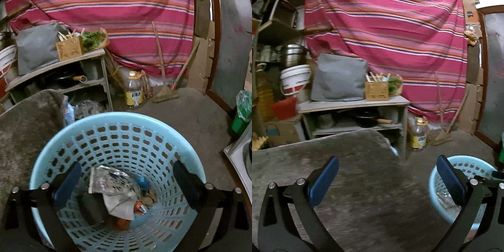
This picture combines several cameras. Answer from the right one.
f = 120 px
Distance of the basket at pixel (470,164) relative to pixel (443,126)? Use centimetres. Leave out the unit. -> 119.9
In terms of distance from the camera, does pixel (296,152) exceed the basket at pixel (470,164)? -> yes
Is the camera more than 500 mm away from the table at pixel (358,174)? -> no
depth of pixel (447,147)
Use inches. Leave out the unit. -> 45.7
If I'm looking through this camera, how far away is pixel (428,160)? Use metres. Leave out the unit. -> 1.018
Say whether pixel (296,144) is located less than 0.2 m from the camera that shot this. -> no
